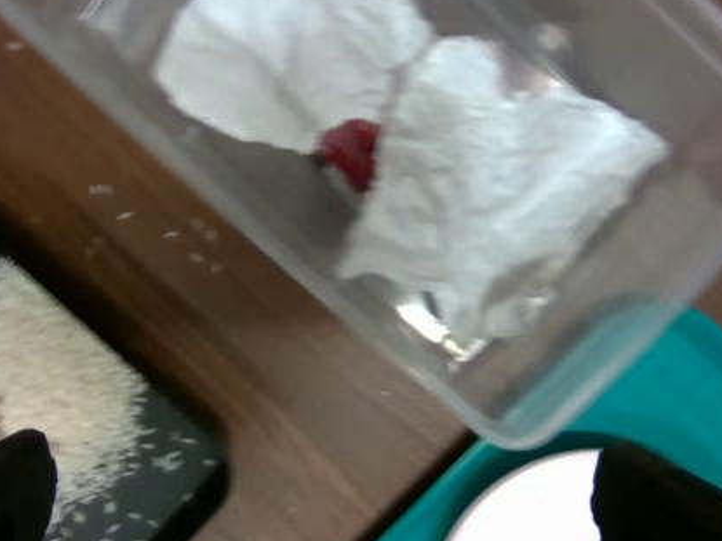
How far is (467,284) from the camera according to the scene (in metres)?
0.307

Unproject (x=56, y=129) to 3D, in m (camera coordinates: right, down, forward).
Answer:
(-0.176, -0.081, 0.314)

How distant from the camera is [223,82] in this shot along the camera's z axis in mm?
291

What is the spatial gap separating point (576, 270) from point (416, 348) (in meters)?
0.099

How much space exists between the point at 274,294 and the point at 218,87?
0.388 ft

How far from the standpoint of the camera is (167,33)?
0.310 m

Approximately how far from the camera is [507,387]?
1.091 ft

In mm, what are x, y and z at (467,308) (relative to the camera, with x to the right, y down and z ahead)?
(56, 20, 304)

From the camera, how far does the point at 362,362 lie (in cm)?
33.3

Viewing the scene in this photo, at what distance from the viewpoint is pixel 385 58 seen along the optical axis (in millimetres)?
288

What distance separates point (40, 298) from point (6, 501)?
10.70 inches

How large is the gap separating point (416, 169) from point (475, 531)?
0.698ft

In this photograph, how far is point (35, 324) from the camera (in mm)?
316

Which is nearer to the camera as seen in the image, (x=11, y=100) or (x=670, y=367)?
(x=11, y=100)

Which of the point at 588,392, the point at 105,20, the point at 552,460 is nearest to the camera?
the point at 588,392

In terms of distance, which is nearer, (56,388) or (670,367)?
(56,388)

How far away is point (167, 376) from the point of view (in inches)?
12.84

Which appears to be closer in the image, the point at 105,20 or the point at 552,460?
the point at 105,20

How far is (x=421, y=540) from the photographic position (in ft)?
1.114

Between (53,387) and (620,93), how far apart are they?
0.362 metres

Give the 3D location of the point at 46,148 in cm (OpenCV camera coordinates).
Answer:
(-18.2, -7.0, 31.4)

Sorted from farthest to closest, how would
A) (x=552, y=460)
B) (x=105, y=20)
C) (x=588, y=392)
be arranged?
(x=552, y=460) → (x=105, y=20) → (x=588, y=392)

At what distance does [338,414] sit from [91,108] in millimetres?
228
